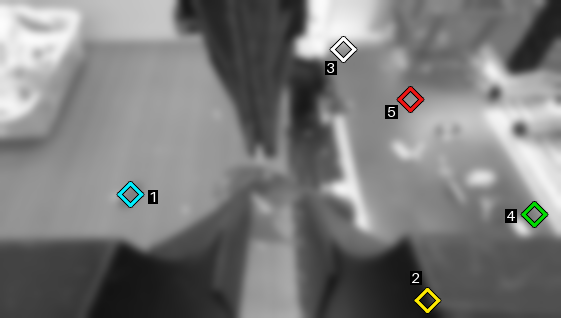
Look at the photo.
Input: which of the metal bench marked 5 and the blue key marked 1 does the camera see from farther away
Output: the metal bench
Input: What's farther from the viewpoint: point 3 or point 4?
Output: point 3
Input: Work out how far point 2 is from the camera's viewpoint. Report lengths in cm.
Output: roughly 3.1 centimeters
